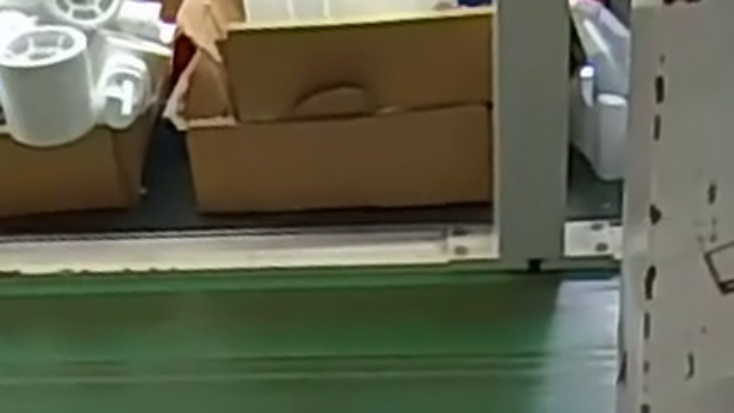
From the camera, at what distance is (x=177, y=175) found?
35.07 inches

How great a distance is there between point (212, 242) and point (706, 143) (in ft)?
1.892

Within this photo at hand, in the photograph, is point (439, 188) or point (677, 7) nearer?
point (677, 7)

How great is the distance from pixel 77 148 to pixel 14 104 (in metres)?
0.051

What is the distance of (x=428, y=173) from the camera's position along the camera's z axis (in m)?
0.858

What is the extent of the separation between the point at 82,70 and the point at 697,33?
1.997ft

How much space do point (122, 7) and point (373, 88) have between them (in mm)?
229

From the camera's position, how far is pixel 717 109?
10.93 inches

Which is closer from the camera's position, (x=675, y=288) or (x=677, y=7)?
(x=677, y=7)

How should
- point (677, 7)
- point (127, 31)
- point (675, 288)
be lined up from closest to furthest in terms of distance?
point (677, 7) < point (675, 288) < point (127, 31)

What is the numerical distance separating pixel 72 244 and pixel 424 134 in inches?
9.19

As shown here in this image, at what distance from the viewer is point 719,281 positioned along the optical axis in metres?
0.296

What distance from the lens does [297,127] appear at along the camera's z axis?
84.6 cm

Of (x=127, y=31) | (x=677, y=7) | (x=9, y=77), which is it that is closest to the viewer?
(x=677, y=7)

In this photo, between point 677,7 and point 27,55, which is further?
point 27,55

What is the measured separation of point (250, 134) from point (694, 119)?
0.589 metres

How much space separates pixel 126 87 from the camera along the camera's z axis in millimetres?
843

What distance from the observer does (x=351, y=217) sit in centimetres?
87.4

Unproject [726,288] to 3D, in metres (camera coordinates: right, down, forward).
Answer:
(0.079, 0.018, 0.296)

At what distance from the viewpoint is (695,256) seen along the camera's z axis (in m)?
0.293

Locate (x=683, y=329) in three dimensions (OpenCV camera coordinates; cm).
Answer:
(7.1, 2.8, 30.3)

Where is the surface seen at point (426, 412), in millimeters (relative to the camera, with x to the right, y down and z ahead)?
(30, 103, 664)

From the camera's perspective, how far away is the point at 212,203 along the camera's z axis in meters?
0.873
